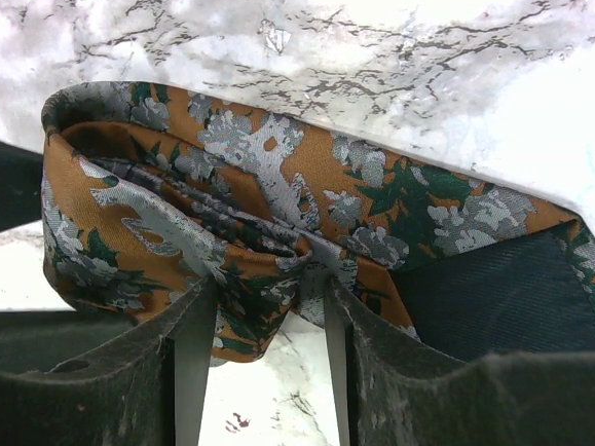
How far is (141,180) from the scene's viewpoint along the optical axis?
0.142 meters

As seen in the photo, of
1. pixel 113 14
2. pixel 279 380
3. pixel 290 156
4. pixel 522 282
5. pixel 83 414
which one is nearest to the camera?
pixel 83 414

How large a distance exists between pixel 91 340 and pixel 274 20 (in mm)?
121

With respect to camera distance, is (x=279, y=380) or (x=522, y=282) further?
(x=279, y=380)

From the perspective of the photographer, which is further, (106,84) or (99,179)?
(106,84)

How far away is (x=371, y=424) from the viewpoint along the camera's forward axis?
66 millimetres

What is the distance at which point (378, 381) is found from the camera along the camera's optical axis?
6.1 centimetres

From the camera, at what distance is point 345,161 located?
126 millimetres

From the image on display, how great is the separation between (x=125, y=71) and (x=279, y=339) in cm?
12.9

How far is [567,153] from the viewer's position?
4.11 inches

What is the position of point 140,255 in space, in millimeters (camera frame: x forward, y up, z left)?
(133, -11, 53)

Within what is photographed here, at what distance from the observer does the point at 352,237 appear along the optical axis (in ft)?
0.438

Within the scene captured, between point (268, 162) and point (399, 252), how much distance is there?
53 millimetres

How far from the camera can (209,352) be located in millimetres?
121

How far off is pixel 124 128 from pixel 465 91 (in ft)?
0.390

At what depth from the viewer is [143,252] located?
133mm

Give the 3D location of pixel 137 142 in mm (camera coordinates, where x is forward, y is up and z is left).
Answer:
(154, 31, 62)
